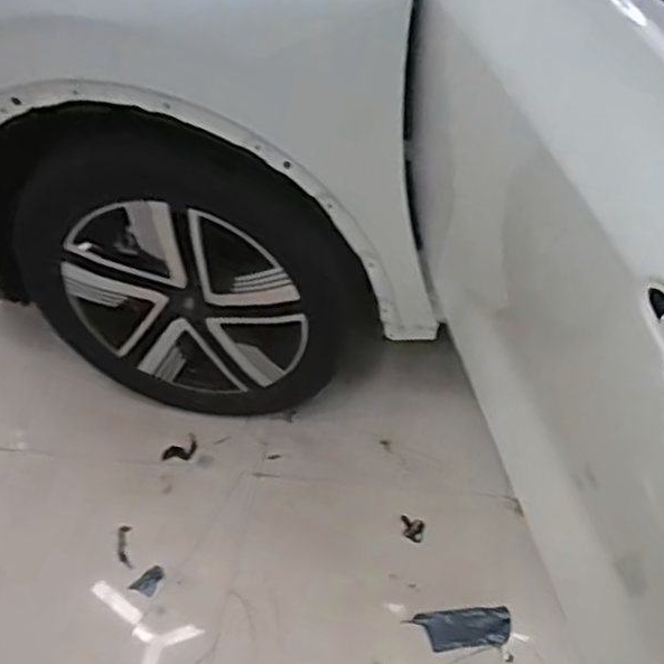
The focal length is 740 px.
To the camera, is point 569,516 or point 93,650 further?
point 93,650

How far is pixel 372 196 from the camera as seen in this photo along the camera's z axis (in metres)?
1.457

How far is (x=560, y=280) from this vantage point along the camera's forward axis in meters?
1.335

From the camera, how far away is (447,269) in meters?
1.492

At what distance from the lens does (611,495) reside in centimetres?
132.7

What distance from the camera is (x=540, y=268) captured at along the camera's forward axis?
134.5 cm

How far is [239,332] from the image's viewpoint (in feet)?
5.810

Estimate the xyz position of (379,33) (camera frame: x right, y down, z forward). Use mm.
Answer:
(82, -435, 1304)

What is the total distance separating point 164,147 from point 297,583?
90.2 cm

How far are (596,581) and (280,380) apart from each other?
870 mm

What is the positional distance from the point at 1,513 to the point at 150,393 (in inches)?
18.18

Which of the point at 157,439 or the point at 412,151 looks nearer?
the point at 412,151

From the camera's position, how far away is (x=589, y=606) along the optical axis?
1337mm

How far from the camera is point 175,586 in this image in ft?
5.259

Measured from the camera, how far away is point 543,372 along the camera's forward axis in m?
1.378

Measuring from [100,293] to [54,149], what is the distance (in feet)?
1.112

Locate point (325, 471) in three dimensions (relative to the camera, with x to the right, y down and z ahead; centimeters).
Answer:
(-1.7, 35.1, 178.8)

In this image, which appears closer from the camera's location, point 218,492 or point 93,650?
point 93,650

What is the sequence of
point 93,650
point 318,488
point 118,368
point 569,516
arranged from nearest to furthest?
point 569,516
point 93,650
point 318,488
point 118,368

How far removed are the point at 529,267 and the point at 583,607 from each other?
664 mm

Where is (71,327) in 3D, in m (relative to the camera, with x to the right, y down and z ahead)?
(-0.605, 0.018, 1.867)

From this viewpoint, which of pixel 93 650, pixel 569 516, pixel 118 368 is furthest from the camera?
pixel 118 368

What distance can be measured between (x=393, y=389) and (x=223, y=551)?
1.891 ft
